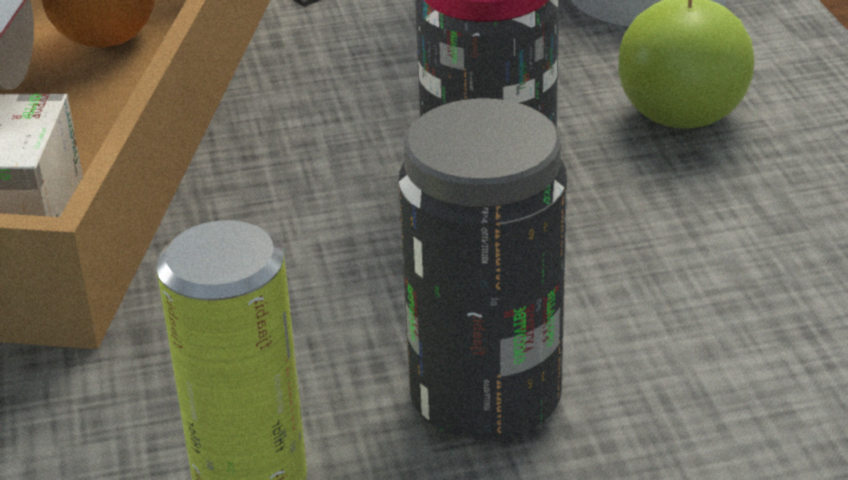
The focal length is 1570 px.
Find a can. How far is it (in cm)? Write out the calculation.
Location: (233, 352)
Endpoints: (172, 359), (293, 346)
Size in the image = √((293 - 172)² + (359 - 346)²) = 122 px
True size ≈ 5.1 cm
Distance = focal length · true size / size in the image = 1570 · 5.1 / 122 = 65.6 cm
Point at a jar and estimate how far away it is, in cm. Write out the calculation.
Location: (484, 266)
Endpoints: (483, 99), (483, 439)
Size in the image = 439 - 99 = 340 px
True size ≈ 16.1 cm
Distance = focal length · true size / size in the image = 1570 · 16.1 / 340 = 74.3 cm
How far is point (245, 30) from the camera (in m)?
1.065
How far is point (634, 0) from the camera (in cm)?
106.5
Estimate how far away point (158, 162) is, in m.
0.897
